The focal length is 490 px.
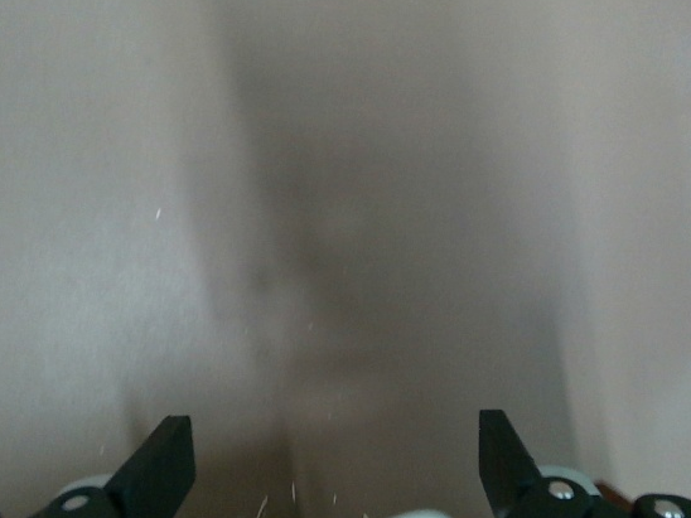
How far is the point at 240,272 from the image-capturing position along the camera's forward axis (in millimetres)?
279

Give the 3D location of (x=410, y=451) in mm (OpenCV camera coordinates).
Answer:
(41, 122, 309)

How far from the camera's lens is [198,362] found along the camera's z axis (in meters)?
0.278

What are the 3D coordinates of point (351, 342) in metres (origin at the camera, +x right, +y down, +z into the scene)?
(0.004, 0.050, 0.296)

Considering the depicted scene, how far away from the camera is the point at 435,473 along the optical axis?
12.36 inches

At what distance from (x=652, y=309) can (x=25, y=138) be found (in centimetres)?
40.4

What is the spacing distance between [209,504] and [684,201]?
14.70 inches

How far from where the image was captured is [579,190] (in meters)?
0.320

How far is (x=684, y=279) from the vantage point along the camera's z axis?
34.3 centimetres

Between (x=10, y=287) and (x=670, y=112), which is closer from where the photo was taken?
(x=10, y=287)

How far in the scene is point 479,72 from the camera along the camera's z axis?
0.984ft

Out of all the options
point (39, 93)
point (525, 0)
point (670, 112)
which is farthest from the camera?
point (670, 112)

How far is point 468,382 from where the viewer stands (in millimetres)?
314

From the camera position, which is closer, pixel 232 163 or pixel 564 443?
pixel 232 163

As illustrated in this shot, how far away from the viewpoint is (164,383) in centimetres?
27.5

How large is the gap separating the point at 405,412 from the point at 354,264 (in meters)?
0.100

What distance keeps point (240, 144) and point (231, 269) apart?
0.070 metres

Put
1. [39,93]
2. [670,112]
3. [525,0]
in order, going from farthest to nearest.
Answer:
[670,112] > [525,0] > [39,93]

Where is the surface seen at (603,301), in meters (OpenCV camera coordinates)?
(0.178, 0.030, 0.331)

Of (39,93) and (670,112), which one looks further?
(670,112)

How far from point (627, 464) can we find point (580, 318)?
4.63 inches

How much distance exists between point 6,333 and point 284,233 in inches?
5.97

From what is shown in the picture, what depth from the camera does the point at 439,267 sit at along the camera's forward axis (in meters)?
0.304
